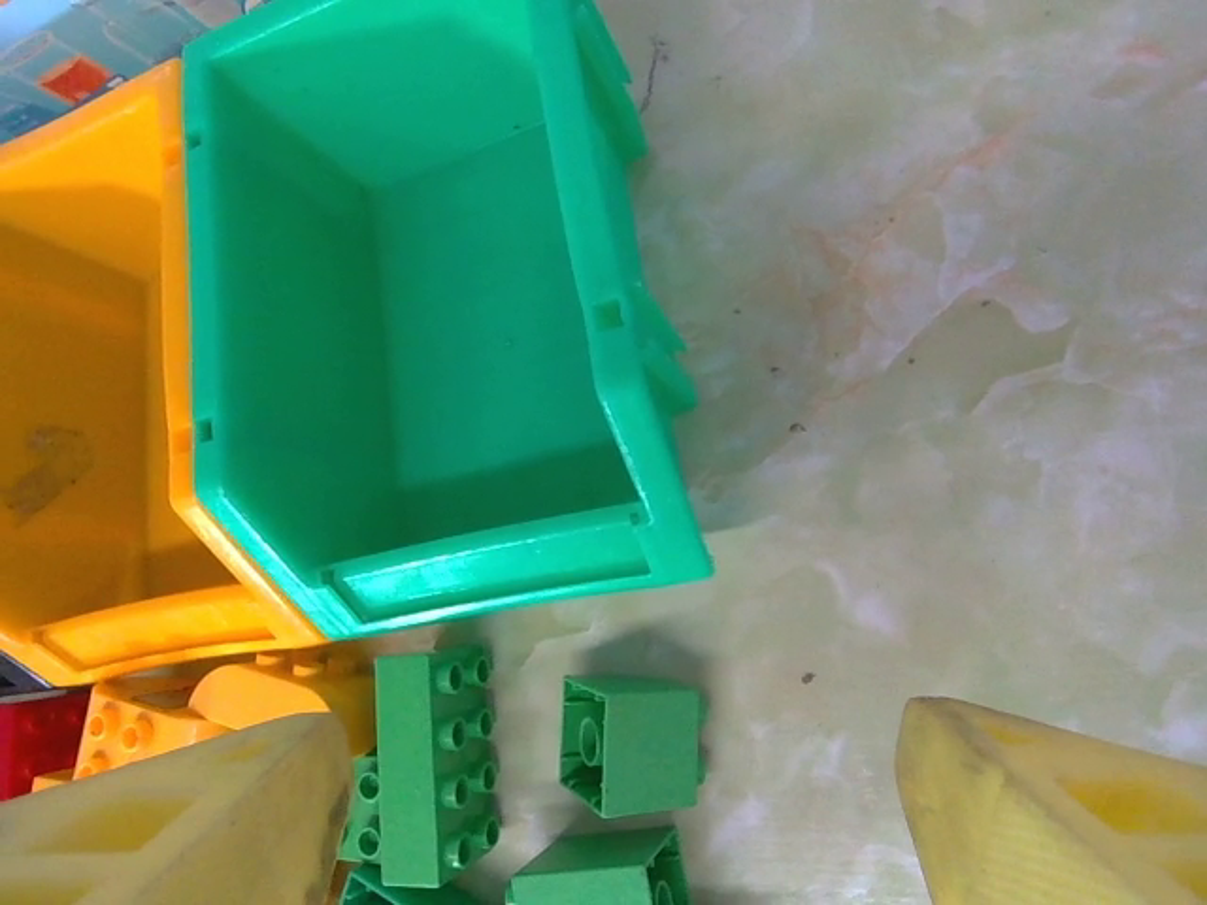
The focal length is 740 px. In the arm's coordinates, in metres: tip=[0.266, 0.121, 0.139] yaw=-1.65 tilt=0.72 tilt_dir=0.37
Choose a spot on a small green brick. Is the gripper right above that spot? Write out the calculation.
Small green brick: at (634, 745)
Spot straight below the gripper: (782, 660)
Error right in the picture ≈ -0.036 m
Error up in the picture ≈ -0.020 m
Picture right, in the arm's axes = (cos(yaw), sin(yaw)) = (cos(-1.65), sin(-1.65)) = (-0.079, -0.997)
Picture up, in the arm's axes = (-sin(yaw), cos(yaw)) = (0.997, -0.079)
Move = error right × picture right + error up × picture up = -0.036 × (-0.079, -0.997) + (-0.020) × (0.997, -0.079) = (-0.017, 0.037) m
Goal = tip + move = (0.266, 0.121) + (-0.017, 0.037) = (0.249, 0.158) m
Length of the move = √((-0.017)² + 0.037²) = 0.041 m
Lined up (within 0.02 m)? 0.041 ≥ 0.02, so no
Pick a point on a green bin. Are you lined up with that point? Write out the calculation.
Green bin: at (417, 321)
Spot straight below the gripper: (782, 660)
Error right in the picture ≈ -0.121 m
Error up in the picture ≈ 0.120 m
Picture right, in the arm's axes = (cos(yaw), sin(yaw)) = (cos(-1.65), sin(-1.65)) = (-0.079, -0.997)
Picture up, in the arm's axes = (-sin(yaw), cos(yaw)) = (0.997, -0.079)
Move = error right × picture right + error up × picture up = -0.121 × (-0.079, -0.997) + 0.120 × (0.997, -0.079) = (0.129, 0.111) m
Goal = tip + move = (0.266, 0.121) + (0.129, 0.111) = (0.395, 0.232) m
Length of the move = √(0.129² + 0.111²) = 0.170 m
Lined up (within 0.02 m)? 0.170 ≥ 0.02, so no
